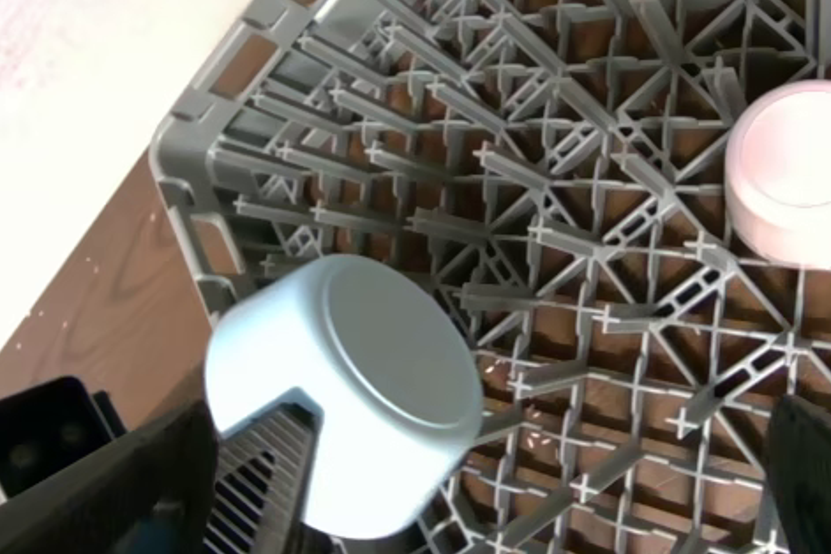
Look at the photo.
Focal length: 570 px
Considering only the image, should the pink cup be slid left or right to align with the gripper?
Left
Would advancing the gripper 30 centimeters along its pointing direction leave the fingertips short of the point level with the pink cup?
Nope
